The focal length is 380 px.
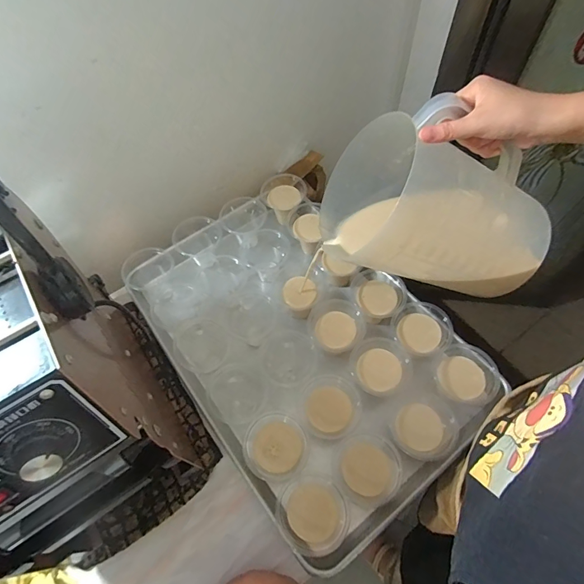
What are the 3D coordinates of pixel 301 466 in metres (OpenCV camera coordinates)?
(0.014, 0.246, 0.537)

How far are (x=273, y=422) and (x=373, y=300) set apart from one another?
10.39 inches

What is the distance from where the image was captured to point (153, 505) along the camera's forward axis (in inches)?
21.97

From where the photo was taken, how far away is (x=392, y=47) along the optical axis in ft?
2.919

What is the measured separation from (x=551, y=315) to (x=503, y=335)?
17.9cm

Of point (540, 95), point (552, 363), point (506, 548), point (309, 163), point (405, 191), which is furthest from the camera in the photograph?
point (552, 363)

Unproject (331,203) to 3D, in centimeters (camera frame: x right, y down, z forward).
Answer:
(6.0, -13.3, 57.4)

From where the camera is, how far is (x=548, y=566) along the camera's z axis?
228 millimetres

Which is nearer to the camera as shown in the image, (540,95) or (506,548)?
(506,548)

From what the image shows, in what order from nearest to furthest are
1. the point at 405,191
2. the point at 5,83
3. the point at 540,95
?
the point at 540,95
the point at 405,191
the point at 5,83

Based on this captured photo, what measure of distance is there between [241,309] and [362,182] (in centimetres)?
34.0

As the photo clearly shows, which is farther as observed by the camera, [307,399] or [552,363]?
[552,363]

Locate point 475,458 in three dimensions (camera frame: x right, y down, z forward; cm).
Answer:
(18.2, 16.5, 38.1)

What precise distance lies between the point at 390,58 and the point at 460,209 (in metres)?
0.626

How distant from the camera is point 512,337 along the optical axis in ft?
4.985

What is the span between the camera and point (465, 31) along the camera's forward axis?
2.726 feet

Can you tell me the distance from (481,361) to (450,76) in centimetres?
68.6

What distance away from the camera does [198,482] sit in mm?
586

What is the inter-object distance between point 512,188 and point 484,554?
16.30 inches

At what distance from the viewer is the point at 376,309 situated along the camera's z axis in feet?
2.122

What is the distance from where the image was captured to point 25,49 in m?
0.507

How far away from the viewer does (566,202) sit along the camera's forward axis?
45.12 inches

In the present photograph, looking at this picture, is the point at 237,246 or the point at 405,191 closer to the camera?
the point at 405,191
